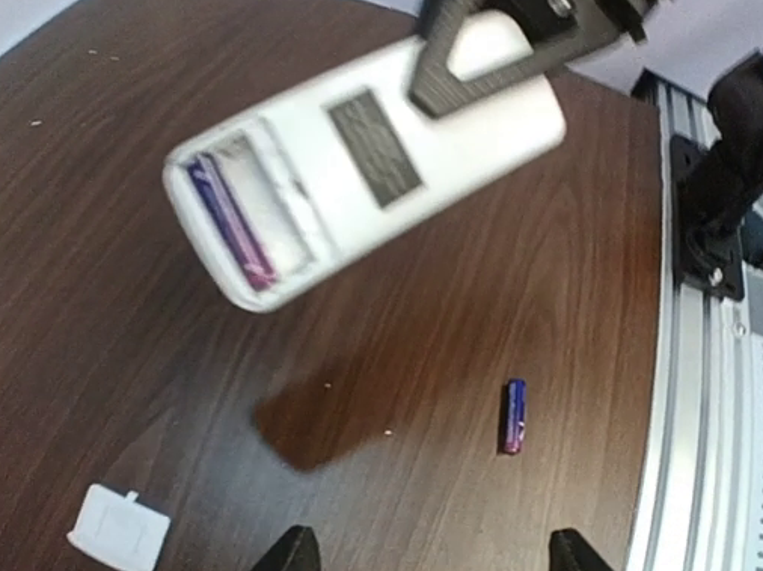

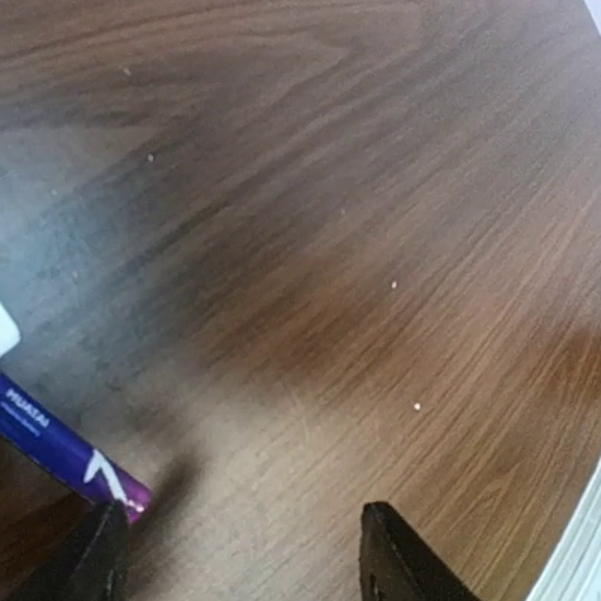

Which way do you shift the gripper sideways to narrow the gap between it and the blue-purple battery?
left
